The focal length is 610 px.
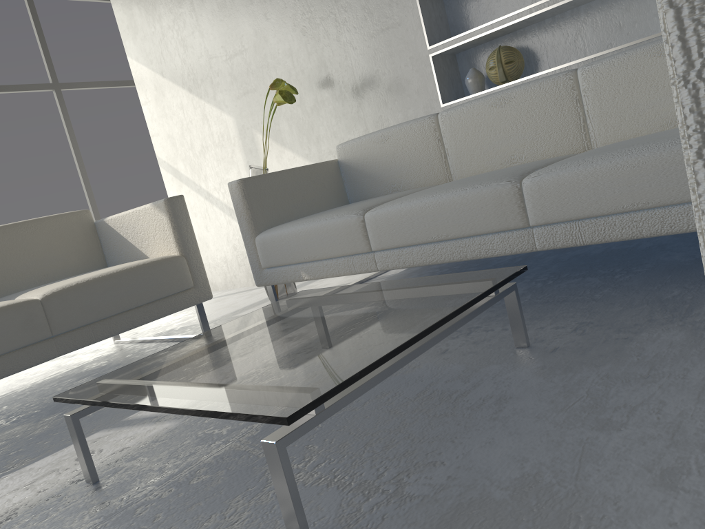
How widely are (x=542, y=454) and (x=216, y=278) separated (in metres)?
3.34

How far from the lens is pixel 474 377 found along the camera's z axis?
1306 millimetres

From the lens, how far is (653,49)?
6.26 feet

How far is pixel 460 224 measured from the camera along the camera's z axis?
1.81 m

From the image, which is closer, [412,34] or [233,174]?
[412,34]

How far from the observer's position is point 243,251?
3793 mm

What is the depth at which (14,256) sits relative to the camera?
8.21 feet

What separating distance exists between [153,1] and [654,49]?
9.71 feet

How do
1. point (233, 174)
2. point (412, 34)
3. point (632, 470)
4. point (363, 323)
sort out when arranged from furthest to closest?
point (233, 174) > point (412, 34) > point (363, 323) > point (632, 470)

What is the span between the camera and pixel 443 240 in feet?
6.10

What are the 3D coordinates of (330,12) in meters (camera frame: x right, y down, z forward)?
(-0.11, -1.20, 2.92)

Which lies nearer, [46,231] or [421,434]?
[421,434]

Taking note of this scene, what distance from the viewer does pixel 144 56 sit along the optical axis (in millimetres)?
3901

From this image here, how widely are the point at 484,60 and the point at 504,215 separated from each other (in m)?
1.29

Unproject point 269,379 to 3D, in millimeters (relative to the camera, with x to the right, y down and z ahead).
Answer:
(-135, 187, 992)

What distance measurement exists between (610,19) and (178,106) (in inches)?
100

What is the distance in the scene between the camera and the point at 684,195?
4.65ft

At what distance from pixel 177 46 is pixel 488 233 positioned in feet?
8.79

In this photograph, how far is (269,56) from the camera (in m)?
3.24

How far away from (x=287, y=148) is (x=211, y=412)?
2574 mm

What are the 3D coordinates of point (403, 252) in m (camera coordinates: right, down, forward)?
(0.16, -0.04, 1.98)

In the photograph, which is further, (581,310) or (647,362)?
(581,310)

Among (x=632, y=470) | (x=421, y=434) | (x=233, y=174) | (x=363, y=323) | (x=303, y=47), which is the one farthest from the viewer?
(x=233, y=174)
